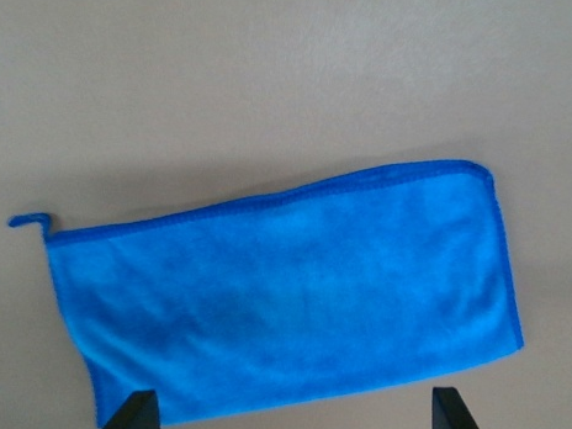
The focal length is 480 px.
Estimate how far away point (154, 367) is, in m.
0.319
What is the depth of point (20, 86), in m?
0.276
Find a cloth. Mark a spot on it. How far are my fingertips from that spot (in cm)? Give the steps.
Where the fingertips would meet: at (295, 398), depth ≈ 16.4 cm
Cloth: at (358, 281), depth ≈ 30.9 cm
Ahead = object depth − fingertip depth = 30.9 − 16.4 = 14.5 cm
Right of the fingertips ≈ 3.1 cm
Down from the fingertips ≈ -2.3 cm
Distance = √(ahead² + right² + down²) = √(14.5² + 3.1² + (-2.3)²) = 15.0 cm
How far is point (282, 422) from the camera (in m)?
0.330
